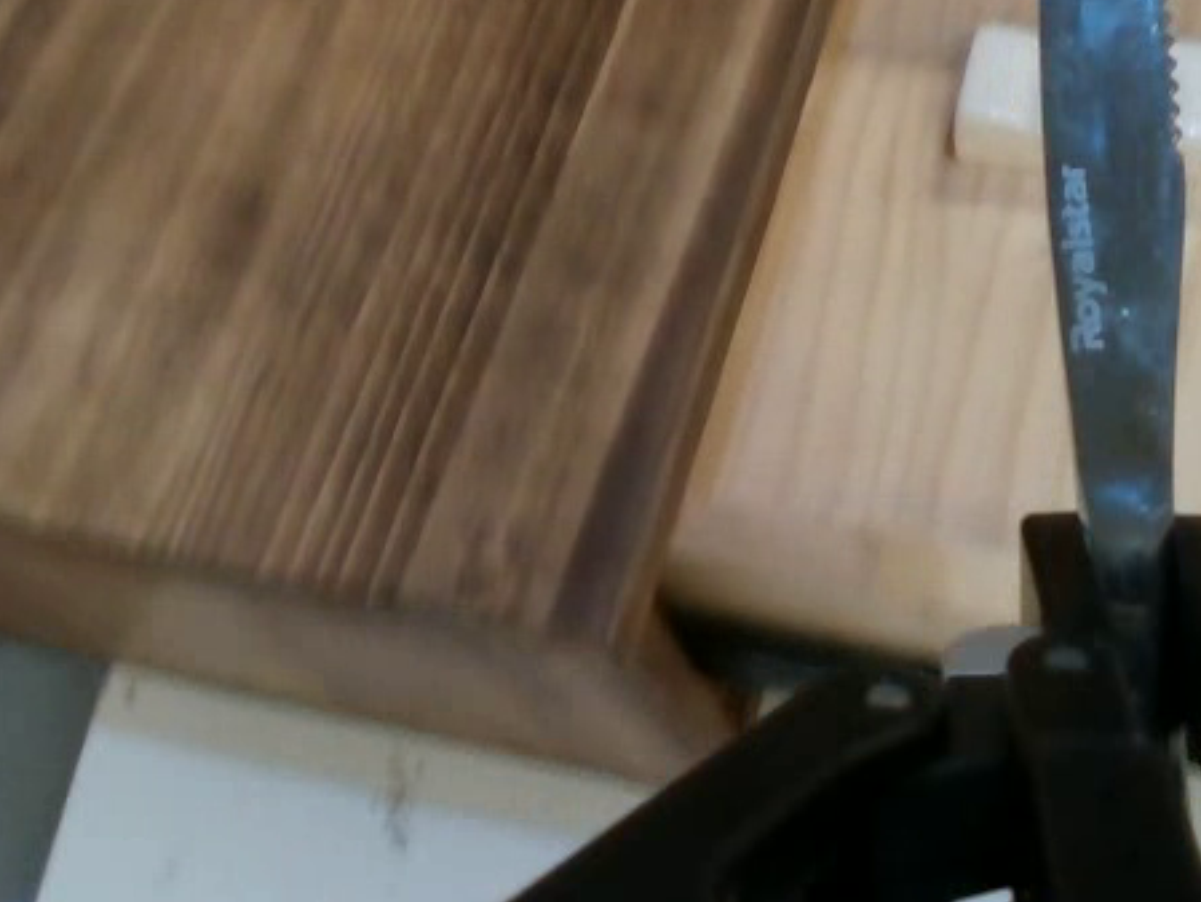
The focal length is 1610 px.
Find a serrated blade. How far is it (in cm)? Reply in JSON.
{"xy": [1108, 92], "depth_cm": 17.0}
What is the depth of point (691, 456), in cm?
36.0
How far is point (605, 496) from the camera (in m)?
0.347
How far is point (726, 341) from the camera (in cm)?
37.3
